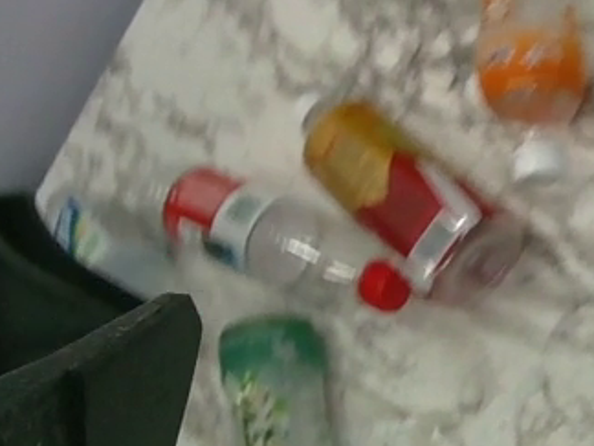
**Work out how far pixel (580, 349) is from the camera's viewpoint. [inches]**
about 16.9 in

**From this vantage point, how far off is pixel (470, 419)? [inches]**
about 18.4 in

**Estimate how far pixel (556, 272) lies from pixel (21, 10) in the physical scene. [inches]**
about 21.4 in

